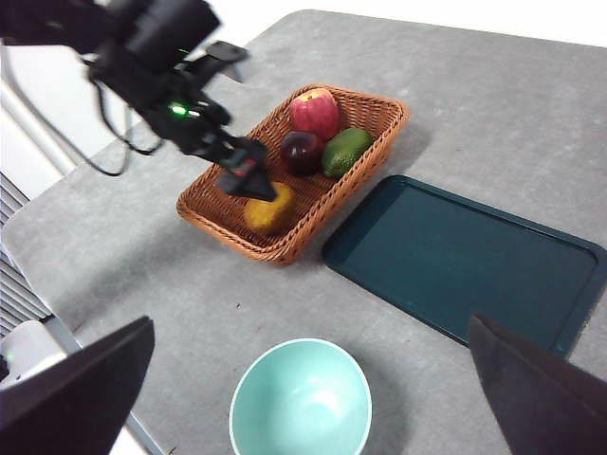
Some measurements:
<question>Range to the red apple at (315, 113), in centimeters? A rough figure will do. Write numbers in words.</question>
<answer>Fifty-eight centimetres.</answer>
<question>If I'm looking through this camera, how far away is point (84, 217), in centimeters? A rough figure will do. Write numbers in words.</question>
<answer>Sixty-seven centimetres.</answer>
<question>What's the length of the vector from point (28, 421) to the red apple at (315, 113), in centimeters? A rough figure will do. Write numbers in words.</question>
<answer>Fifty-four centimetres.</answer>
